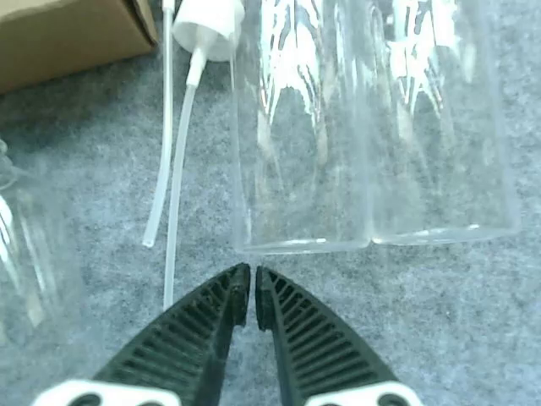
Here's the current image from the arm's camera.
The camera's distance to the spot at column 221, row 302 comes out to 106 mm.
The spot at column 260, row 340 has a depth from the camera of 134 mm.
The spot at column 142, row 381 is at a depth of 79 mm.
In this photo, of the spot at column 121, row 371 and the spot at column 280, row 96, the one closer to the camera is the spot at column 121, row 371.
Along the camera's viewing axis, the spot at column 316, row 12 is 151 mm out.
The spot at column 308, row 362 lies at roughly 86 mm from the camera.
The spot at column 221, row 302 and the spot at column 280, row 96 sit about 81 mm from each other.
